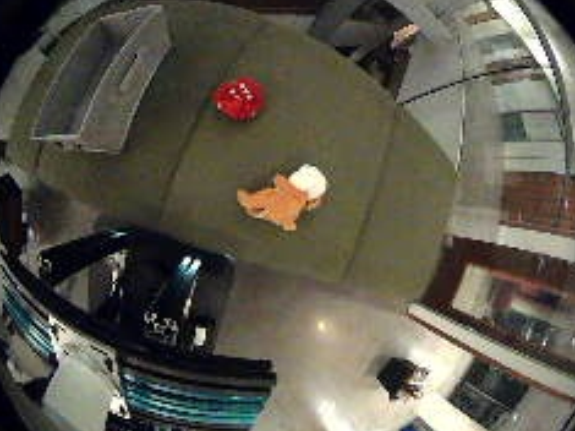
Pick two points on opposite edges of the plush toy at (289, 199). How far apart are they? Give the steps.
Physical span ≈ 19.0 cm
Edges: (252, 216), (326, 184)
Span in pixels = √((326 − 252)² + (216 − 184)²) = 81 px
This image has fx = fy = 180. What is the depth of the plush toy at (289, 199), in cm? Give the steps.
Distance from the camera = focal length × physical span ÷ span in pixels = 180 × 19.0 ÷ 81 = 42.2 cm
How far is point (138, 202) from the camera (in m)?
0.351
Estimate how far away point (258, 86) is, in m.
0.350
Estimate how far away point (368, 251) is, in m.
0.607
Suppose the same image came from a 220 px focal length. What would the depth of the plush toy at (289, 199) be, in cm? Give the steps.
Distance from the camera = focal length × physical span ÷ span in pixels = 220 × 19.0 ÷ 81 = 51.6 cm
